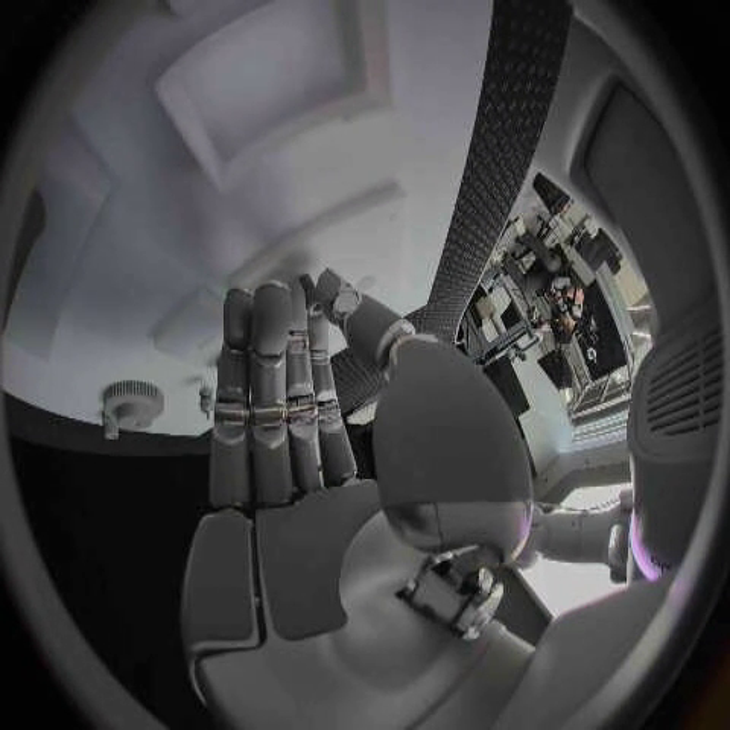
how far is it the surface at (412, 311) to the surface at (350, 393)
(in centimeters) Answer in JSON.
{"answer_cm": 26.0}
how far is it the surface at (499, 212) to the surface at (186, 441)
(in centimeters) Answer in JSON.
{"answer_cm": 51.3}
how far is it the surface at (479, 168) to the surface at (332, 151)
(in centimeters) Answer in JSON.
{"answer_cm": 11.9}
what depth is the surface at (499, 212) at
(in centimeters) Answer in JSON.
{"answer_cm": 15.9}
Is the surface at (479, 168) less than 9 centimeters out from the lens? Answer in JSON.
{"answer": false}
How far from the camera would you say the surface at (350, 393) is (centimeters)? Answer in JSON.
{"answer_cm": 47.3}
